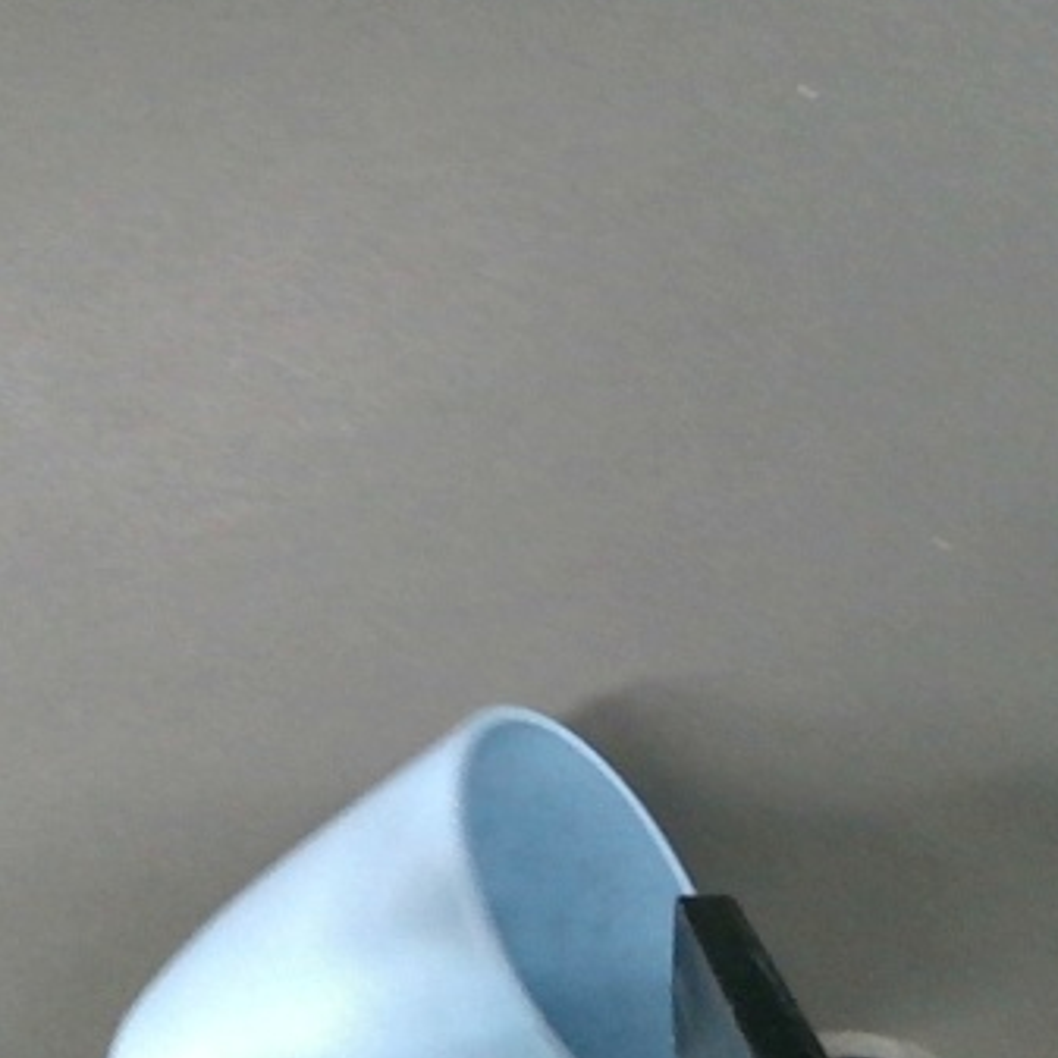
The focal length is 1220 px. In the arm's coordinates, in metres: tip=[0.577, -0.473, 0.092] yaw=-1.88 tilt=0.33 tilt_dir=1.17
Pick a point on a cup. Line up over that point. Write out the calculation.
Cup: at (412, 1037)
Spot straight below the gripper: (393, 909)
Offset right in the picture ≈ 0.004 m
Offset up in the picture ≈ -0.018 m
Picture right, in the arm's axes = (cos(yaw), sin(yaw)) = (cos(-1.88), sin(-1.88)) = (-0.304, -0.953)
Picture up, in the arm's axes = (-sin(yaw), cos(yaw)) = (0.953, -0.304)
Move = offset right · picture right + offset up · picture up = 0.004 · (-0.304, -0.953) + (-0.018) · (0.953, -0.304) = (-0.018, 0.002) m
Goal = tip + move = (0.577, -0.473) + (-0.018, 0.002) = (0.559, -0.471) m
Distance to move = √((-0.018)² + 0.002²) = 0.018 m
Lined up before moving (within 0.02 m)? 0.018 < 0.02, so yes
